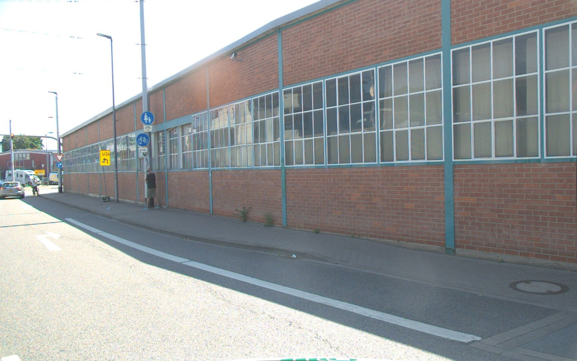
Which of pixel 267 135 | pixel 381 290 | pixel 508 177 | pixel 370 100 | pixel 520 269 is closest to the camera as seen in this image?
pixel 381 290

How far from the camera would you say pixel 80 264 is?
9.47 m

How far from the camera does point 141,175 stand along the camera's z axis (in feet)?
82.2

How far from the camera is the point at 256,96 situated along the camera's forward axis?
14086 mm

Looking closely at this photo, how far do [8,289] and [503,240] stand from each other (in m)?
7.95

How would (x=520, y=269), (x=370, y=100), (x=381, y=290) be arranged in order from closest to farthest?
(x=381, y=290) < (x=520, y=269) < (x=370, y=100)

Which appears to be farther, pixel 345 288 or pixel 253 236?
pixel 253 236

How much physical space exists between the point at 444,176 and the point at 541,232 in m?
1.96

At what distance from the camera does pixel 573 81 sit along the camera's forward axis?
7325 mm

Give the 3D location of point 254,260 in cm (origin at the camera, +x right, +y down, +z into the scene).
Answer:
(-74, 152, 935)

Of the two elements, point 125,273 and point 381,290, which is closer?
point 381,290

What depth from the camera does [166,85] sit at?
2086 centimetres

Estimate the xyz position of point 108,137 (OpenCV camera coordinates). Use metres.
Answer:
(-11.96, -2.51, 31.43)

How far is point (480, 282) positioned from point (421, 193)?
2.76m

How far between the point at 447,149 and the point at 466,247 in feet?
5.75

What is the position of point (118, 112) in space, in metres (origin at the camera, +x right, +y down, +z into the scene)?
(-10.38, -3.66, 28.87)

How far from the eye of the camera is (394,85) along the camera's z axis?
9.98m

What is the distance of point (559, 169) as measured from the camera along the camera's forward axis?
7557mm

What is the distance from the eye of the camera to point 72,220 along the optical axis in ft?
64.5

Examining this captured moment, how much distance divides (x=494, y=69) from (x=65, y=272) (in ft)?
27.2

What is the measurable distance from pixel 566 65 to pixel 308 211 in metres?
6.54

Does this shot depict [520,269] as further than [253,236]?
No

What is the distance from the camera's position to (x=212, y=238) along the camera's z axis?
39.6 feet
